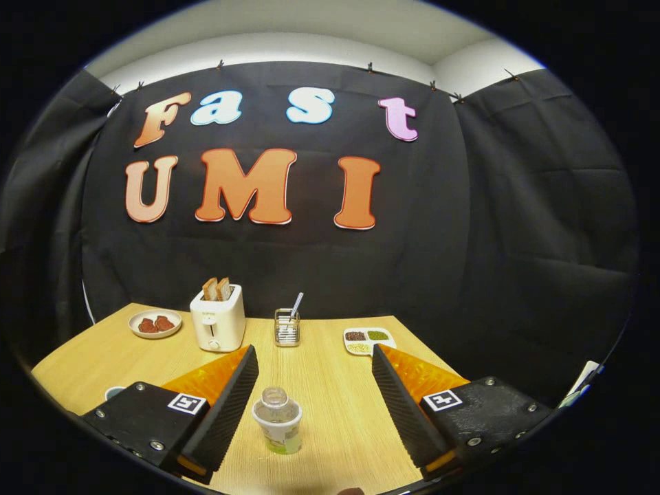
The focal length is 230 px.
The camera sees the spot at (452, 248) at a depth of 86.1 centimetres.
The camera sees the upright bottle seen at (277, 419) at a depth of 17.8 centimetres.
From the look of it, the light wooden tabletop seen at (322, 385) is 40.0 centimetres from the camera.
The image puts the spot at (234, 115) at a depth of 70.3 centimetres.
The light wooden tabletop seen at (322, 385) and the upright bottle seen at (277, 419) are 25.4 centimetres apart.
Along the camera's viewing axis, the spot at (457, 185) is 86.1 centimetres out.
